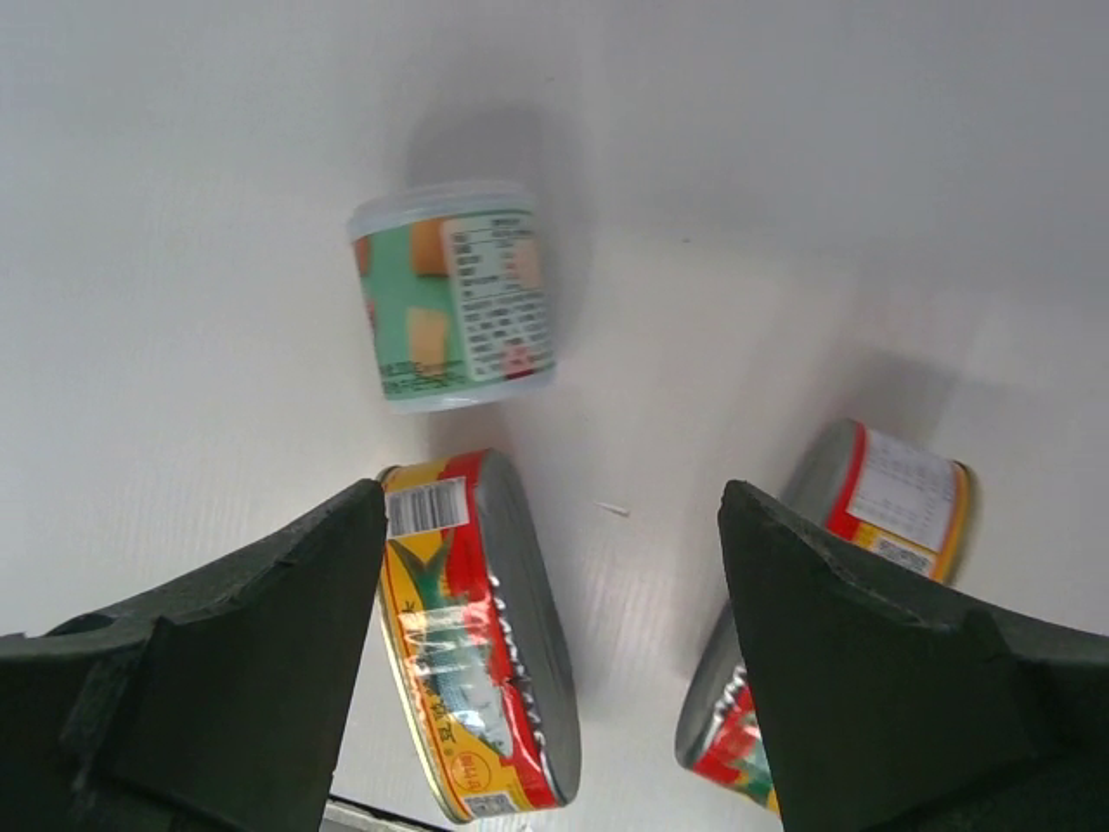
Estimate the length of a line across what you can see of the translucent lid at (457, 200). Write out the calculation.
Physical size ≈ 6.0 cm
Edge pixels: (350, 220), (524, 189)
Size in the image = √((524 − 350)² + (220 − 189)²) = 177 px
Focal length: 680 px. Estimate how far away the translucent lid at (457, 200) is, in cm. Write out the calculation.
Distance = focal length × physical size ÷ size in the image = 680 × 6.0 ÷ 177 = 23.1 cm
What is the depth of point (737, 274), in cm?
26.7
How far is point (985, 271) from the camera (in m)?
0.253
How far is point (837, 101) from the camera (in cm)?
25.2
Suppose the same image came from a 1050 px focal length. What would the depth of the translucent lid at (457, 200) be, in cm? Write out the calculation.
Distance = focal length × physical size ÷ size in the image = 1050 × 6.0 ÷ 177 = 35.6 cm
